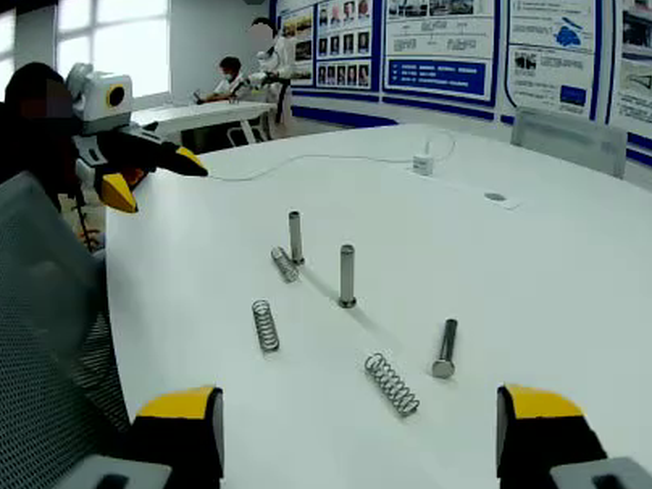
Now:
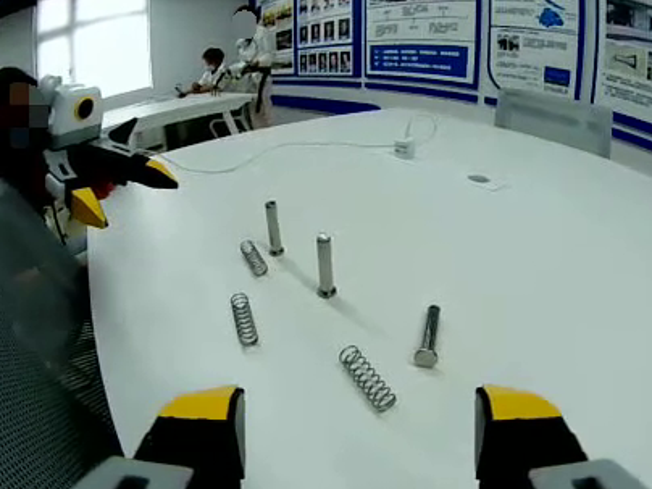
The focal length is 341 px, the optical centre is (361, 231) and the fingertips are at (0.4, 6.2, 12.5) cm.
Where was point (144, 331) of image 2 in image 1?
[161, 332]
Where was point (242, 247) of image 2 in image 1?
[273, 253]
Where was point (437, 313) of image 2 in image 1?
[455, 326]
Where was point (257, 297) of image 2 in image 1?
[278, 305]
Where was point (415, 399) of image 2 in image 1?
[433, 407]
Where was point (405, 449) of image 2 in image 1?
[423, 456]
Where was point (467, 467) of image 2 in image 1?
[484, 469]
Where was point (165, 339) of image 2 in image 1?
[184, 341]
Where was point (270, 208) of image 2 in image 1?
[293, 218]
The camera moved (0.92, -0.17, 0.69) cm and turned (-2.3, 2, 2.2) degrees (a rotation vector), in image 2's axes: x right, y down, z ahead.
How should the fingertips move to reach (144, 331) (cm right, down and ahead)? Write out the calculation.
Match in image 1: (161, 332)
Lens distortion: too large to triangulate
Depth by eye: about 24.2 cm
Right of the camera: about -18.6 cm
Down from the camera: about 8.6 cm
Offset = (right, down, depth) - fingertips = (-18.6, 8.6, 24.2) - (0.4, 6.2, 12.5) = (-19.0, 2.4, 11.7) cm
Between the fingers? no
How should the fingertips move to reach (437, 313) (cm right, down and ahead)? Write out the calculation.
Match in image 1: (455, 326)
Lens distortion: small
Without the rotation = (455, 326) rotated by (2.3, -2, -2.2) degrees = (445, 307)
Shift in x = 445 - 437 = 8 px, too small to triangulate
Depth by eye: about 26.1 cm
Right of the camera: about 6.1 cm
Down from the camera: about 6.5 cm
Offset = (right, down, depth) - fingertips = (6.1, 6.5, 26.1) - (0.4, 6.2, 12.5) = (5.7, 0.3, 13.6) cm
Between the fingers? no
